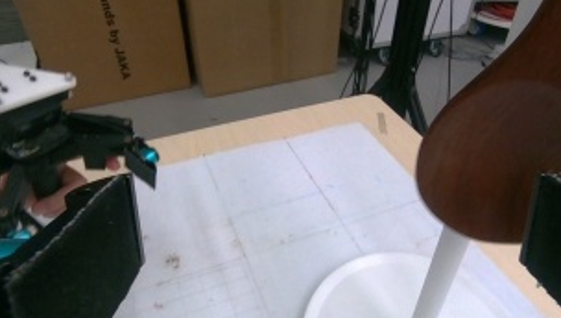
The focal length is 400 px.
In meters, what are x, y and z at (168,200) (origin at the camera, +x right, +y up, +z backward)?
(-0.147, -0.055, -0.532)

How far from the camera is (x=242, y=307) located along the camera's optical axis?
404 millimetres

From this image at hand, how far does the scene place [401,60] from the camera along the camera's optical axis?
1.355 meters

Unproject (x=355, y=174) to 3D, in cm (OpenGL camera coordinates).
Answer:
(10.6, -2.2, -56.5)

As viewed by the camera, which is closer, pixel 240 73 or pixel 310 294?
pixel 310 294

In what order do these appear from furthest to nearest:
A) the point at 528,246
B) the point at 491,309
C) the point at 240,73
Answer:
the point at 240,73, the point at 491,309, the point at 528,246

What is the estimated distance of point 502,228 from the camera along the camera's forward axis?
191 mm

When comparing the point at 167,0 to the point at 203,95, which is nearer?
the point at 167,0

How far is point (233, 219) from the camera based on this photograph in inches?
19.82

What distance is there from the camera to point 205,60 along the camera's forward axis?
6.275 ft

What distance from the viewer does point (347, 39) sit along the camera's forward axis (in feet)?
7.542

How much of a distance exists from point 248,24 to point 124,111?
2.364ft

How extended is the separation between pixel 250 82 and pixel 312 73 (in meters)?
0.367

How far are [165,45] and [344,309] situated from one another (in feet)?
5.925

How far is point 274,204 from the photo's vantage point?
1.712 ft

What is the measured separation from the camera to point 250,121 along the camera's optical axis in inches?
27.59

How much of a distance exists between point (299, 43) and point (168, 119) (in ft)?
2.510

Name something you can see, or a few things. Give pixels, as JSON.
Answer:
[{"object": "spoon bowl", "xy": [510, 135]}]
